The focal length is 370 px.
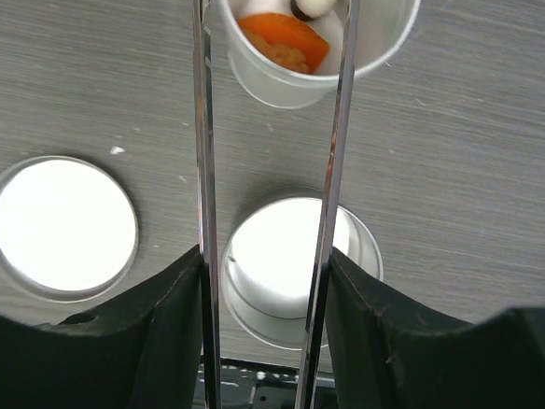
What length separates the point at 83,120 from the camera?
0.33 meters

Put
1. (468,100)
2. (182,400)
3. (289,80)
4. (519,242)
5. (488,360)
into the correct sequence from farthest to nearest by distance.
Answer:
(519,242)
(468,100)
(289,80)
(182,400)
(488,360)

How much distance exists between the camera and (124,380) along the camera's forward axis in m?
0.06

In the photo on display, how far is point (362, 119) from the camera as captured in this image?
0.35 meters

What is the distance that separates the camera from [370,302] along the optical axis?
0.282ft

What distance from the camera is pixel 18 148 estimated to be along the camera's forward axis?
33.0 cm

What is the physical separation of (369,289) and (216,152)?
0.27m

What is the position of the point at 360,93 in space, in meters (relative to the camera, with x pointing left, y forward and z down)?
(-0.083, 0.345, -0.104)

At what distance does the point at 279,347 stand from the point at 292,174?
0.593ft

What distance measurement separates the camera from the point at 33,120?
0.33 meters

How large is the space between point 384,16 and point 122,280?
1.037ft

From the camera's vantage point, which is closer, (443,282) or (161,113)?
(161,113)

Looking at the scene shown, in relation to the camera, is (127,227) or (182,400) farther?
(127,227)

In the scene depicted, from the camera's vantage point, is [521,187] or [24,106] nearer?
[24,106]

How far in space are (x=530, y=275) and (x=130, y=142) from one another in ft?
1.42

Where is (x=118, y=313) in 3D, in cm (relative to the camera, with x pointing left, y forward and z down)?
(3.3, 7.8, 2.3)

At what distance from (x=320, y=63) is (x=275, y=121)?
6.5 cm

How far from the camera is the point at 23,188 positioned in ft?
1.09

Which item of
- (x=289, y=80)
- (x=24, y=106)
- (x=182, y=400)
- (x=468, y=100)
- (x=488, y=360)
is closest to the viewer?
(x=488, y=360)

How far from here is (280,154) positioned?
0.35m

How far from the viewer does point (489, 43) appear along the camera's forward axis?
0.35 meters

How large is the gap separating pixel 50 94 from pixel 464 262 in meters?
0.43

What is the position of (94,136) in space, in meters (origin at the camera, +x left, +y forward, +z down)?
(0.162, 0.333, -0.062)
